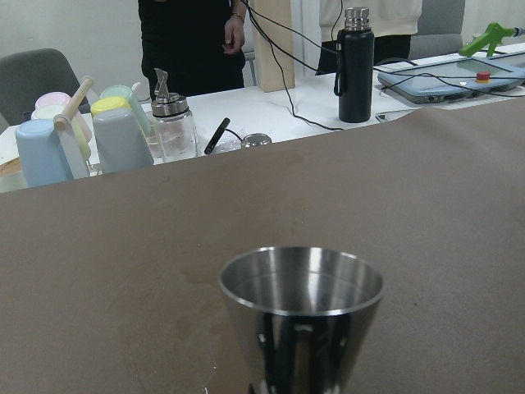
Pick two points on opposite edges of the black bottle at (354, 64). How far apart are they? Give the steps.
Actual span ≈ 7.0 cm
Endpoints: (338, 64), (373, 65)
Span in pixels = sqrt((373 - 338)^2 + (65 - 64)^2) = 35 px
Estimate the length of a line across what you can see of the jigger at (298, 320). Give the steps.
Actual span ≈ 6.3 cm
Endpoints: (233, 320), (371, 320)
Span in pixels = 371 - 233 = 138 px
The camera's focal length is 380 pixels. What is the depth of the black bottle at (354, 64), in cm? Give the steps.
Depth = focal length * actual span / span in pixels = 380 * 7.0 / 35 = 76.0 cm
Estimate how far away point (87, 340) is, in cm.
27.0
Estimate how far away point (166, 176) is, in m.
0.48
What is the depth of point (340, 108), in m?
0.85
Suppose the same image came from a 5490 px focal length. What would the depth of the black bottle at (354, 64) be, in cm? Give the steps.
Depth = focal length * actual span / span in pixels = 5490 * 7.0 / 35 = 1098.0 cm
